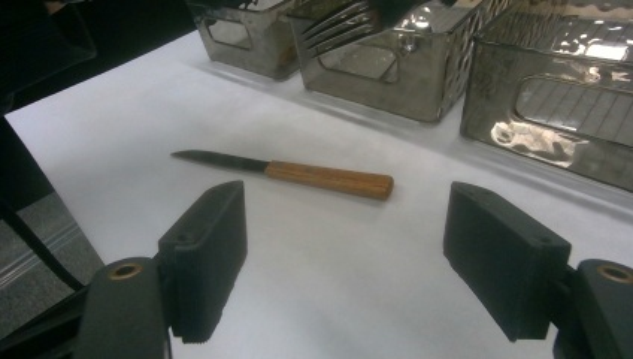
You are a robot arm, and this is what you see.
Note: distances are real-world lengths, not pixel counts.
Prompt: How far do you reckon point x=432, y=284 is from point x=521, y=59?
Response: 14.1 cm

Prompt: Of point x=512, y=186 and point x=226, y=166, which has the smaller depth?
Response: point x=512, y=186

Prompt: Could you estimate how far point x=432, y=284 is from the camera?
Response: 17.7 cm

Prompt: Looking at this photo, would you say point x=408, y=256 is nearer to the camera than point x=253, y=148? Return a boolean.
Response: true

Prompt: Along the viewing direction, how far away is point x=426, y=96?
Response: 25.3 cm

